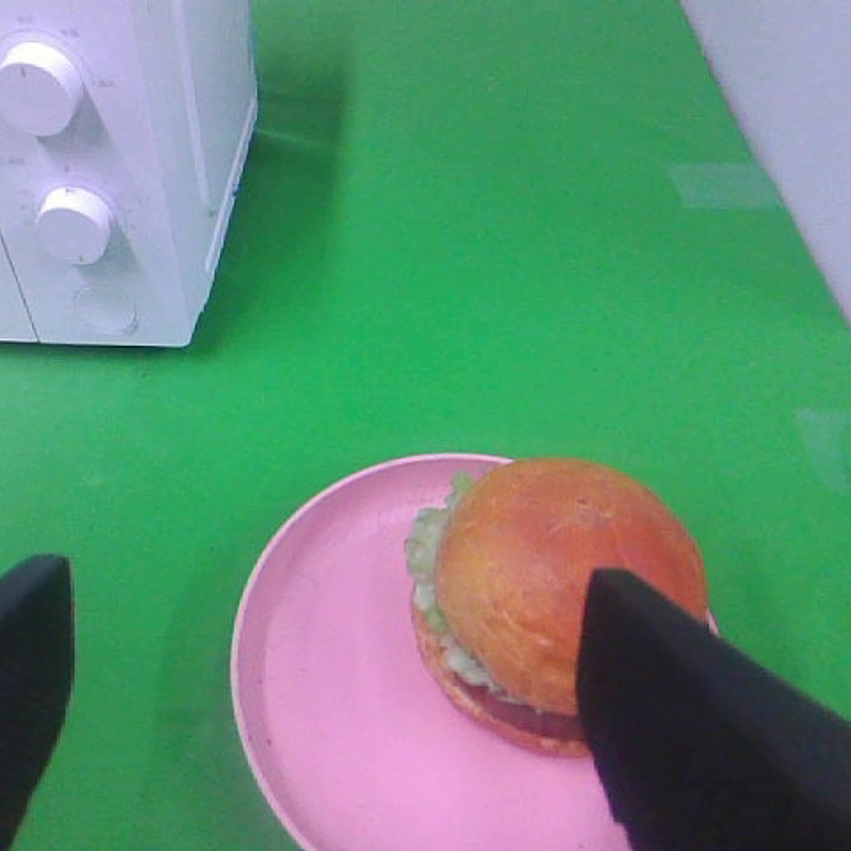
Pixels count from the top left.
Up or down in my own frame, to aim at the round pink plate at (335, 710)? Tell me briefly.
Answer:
Go down.
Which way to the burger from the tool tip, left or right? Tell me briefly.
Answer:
Going by the photo, right.
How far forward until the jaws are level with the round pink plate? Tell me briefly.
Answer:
Close to 204 mm.
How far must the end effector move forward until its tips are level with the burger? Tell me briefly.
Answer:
About 163 mm along the axis.
